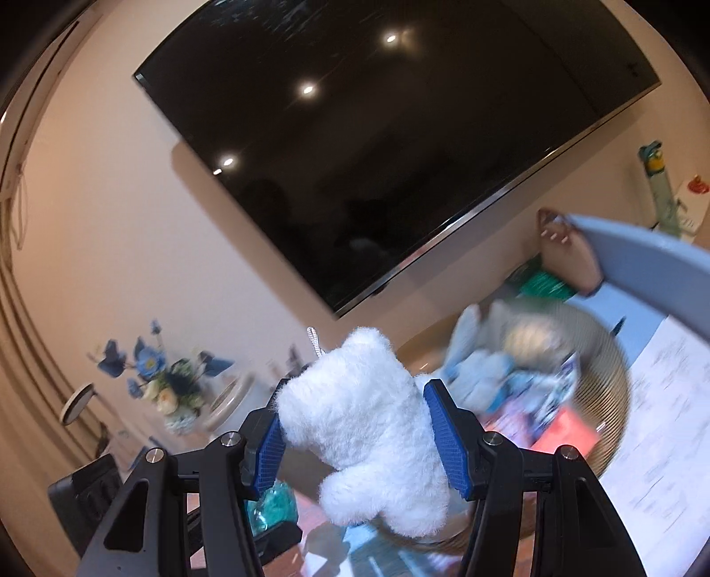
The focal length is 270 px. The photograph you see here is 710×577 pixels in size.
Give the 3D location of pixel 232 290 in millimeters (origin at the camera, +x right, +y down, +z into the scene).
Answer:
(-219, -42, 441)

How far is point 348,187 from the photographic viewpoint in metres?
0.283

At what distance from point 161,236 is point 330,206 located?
0.353 meters

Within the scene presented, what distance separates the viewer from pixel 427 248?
0.305m

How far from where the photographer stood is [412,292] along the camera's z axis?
1.449 feet

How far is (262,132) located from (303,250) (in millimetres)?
160

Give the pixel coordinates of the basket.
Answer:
(617,386)

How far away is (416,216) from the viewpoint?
0.293 meters

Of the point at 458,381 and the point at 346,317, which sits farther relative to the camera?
the point at 346,317

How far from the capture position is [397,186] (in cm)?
28.0

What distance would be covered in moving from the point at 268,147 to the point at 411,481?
33.8 centimetres

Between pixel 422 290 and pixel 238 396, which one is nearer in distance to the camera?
pixel 238 396

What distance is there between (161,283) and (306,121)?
406 mm

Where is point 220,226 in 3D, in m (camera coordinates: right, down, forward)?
(-0.230, -0.148, 0.399)

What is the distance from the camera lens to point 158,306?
1.478 ft

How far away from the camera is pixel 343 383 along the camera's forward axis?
0.340ft

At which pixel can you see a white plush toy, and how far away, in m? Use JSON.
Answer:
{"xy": [364, 426], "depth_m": 0.100}

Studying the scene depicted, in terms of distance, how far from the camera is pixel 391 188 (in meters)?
0.282

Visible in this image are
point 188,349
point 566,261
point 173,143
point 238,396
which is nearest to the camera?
point 238,396
